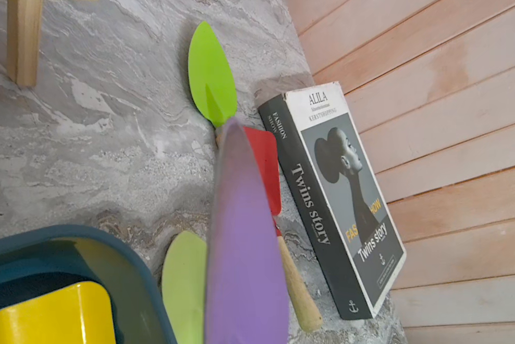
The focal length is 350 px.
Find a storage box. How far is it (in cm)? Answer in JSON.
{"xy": [307, 117], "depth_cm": 43.8}
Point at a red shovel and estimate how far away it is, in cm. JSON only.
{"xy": [262, 138], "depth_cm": 39.7}
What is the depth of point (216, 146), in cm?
36.2
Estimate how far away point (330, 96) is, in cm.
49.3
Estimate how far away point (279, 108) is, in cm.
41.4
